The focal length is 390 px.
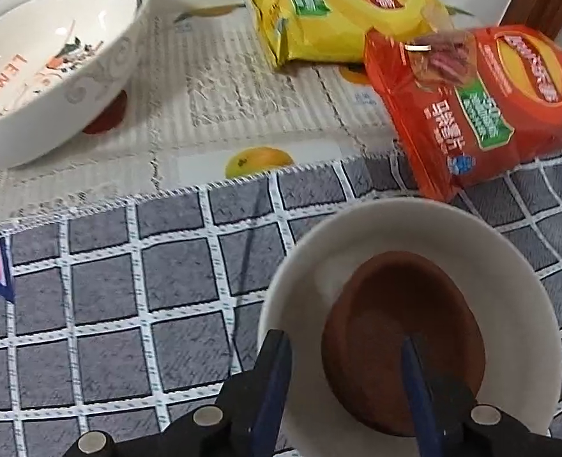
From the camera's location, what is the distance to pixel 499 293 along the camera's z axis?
154 mm

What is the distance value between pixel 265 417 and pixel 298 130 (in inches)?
7.93

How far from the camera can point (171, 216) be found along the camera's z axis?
205 mm

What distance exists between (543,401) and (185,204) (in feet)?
0.65

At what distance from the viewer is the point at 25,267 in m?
0.19

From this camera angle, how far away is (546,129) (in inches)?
8.24

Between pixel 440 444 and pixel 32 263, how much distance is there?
215 millimetres

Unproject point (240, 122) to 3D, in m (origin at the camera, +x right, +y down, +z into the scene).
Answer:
(-0.028, -0.070, 0.254)

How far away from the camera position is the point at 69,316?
0.18 meters

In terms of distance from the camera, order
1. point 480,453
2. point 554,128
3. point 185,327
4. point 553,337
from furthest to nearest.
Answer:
point 554,128 > point 185,327 > point 553,337 > point 480,453

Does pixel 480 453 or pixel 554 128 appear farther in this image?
pixel 554 128

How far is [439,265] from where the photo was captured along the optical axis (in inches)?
6.65

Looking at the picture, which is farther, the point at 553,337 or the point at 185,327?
the point at 185,327

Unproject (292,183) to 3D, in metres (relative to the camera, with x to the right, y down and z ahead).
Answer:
(0.006, -0.025, 0.217)

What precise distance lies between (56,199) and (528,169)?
1.052 ft

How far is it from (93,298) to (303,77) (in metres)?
0.21

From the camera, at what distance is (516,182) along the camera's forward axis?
24.0 cm

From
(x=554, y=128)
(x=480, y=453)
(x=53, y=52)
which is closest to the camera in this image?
(x=480, y=453)

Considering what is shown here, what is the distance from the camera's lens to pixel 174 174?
0.713ft

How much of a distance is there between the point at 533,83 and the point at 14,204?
0.35m

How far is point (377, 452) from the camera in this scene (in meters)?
0.12

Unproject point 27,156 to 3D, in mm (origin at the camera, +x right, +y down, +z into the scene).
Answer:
(-158, -44, 203)

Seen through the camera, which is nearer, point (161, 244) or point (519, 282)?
point (519, 282)
